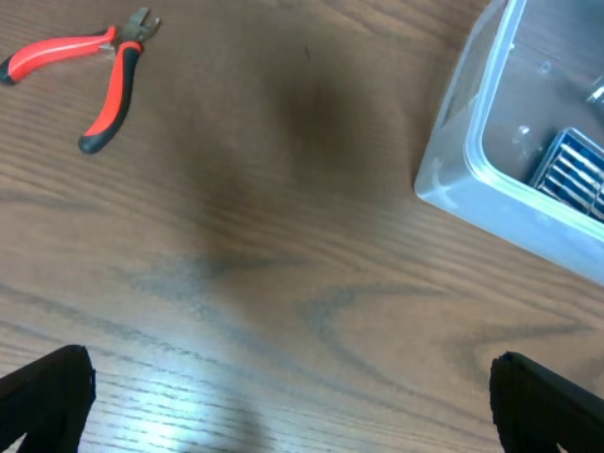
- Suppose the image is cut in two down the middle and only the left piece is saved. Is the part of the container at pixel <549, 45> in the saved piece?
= no
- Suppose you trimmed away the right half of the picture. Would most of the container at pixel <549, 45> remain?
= no
